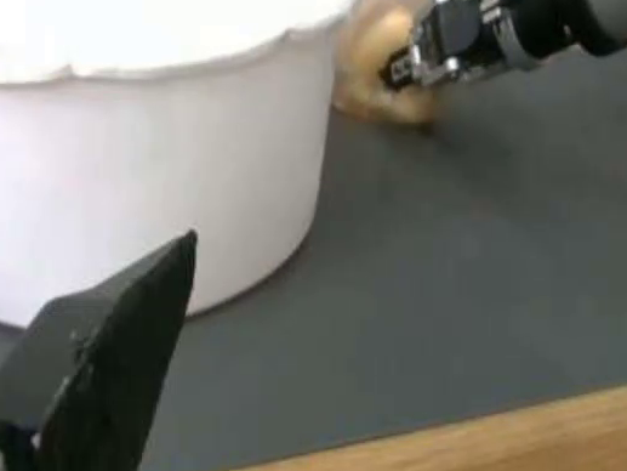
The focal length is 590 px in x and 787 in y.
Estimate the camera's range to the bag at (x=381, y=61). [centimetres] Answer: About 42.2 cm.
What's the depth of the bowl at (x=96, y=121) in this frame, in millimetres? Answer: Looks like 202 mm.
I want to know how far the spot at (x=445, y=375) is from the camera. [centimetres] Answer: 23.9 cm.
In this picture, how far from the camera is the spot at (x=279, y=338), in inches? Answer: Looks like 10.2 in.
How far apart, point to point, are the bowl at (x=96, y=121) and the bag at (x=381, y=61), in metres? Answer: Roughly 0.259 m.
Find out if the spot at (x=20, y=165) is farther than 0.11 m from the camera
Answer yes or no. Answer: Yes.
